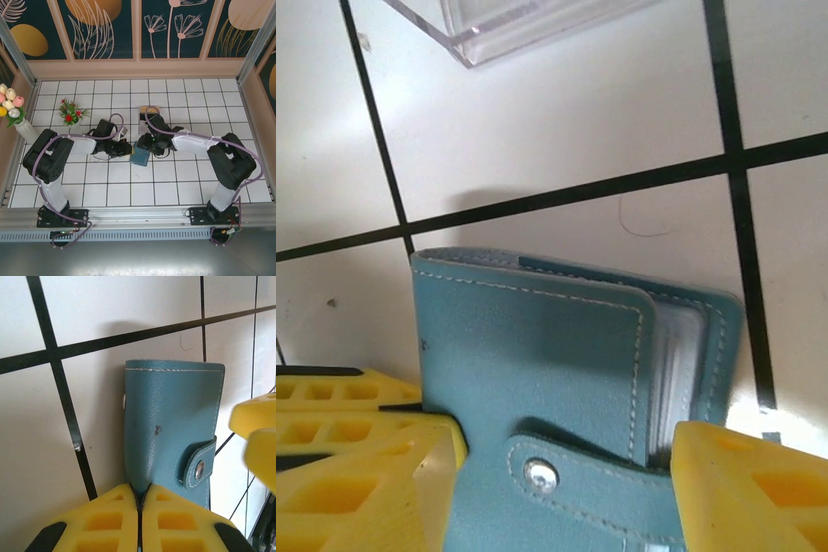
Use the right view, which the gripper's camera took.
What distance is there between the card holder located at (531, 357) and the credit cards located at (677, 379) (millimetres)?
Looks like 33 millimetres.
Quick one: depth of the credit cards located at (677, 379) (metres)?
That's 0.097 metres.
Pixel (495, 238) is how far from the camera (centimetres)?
About 12.8 centimetres.
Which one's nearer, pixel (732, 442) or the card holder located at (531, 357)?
Closer: pixel (732, 442)
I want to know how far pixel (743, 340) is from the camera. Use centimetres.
10.1 centimetres or so.
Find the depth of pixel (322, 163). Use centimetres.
The depth is 15.6 centimetres.
